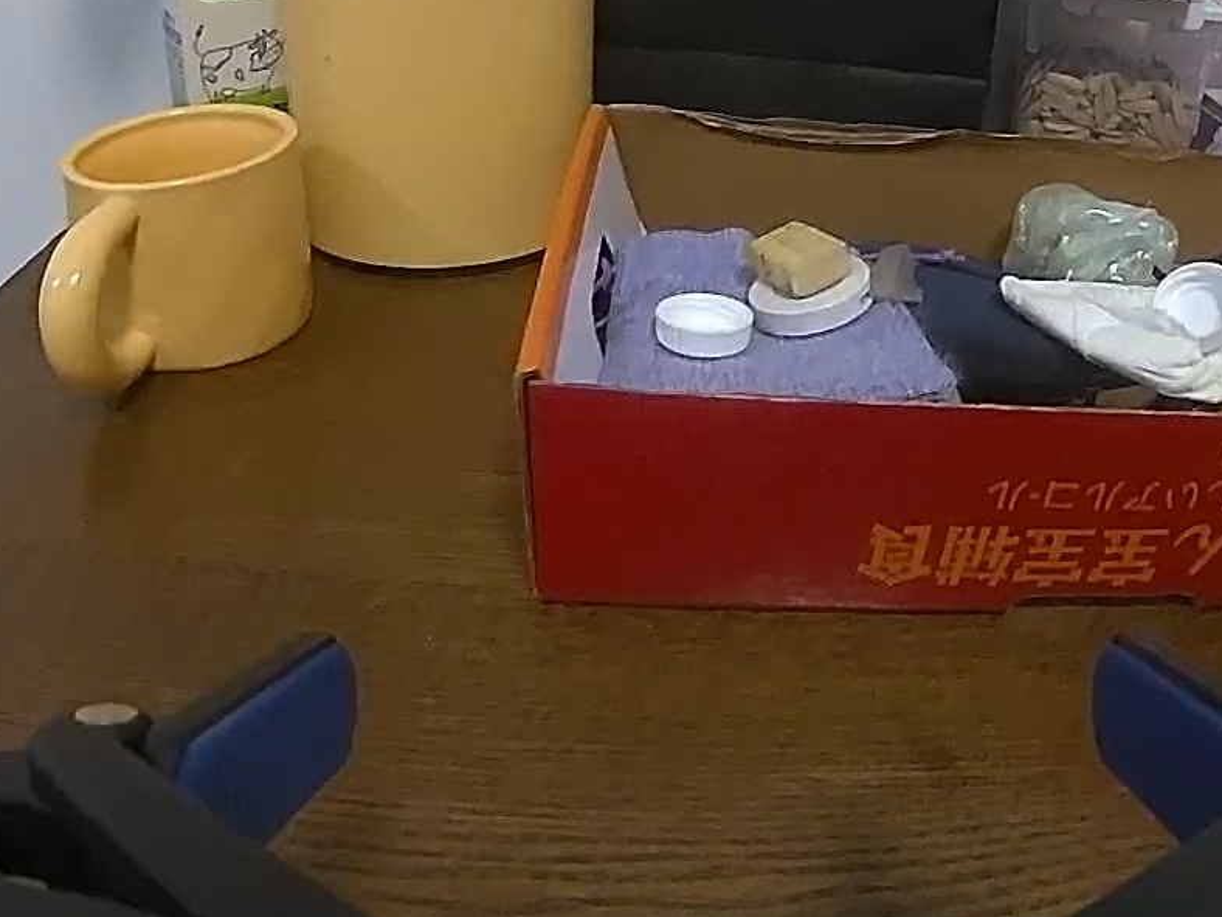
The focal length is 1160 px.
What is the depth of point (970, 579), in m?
0.301
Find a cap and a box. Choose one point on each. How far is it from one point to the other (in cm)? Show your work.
Cap: at (703, 326), depth ≈ 34.6 cm
Box: at (652, 495), depth ≈ 28.5 cm
Difference in the image plane ≈ 4.5 cm
Depth difference = 34.6 − 28.5 = 6.1 cm
Straight-line distance = √(difference in the image plane² + depth difference²) = √(4.5² + 6.1²) = 7.6 cm
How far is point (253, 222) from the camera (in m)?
0.389
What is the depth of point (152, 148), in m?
0.426
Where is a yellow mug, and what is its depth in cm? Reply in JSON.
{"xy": [177, 264], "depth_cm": 37.7}
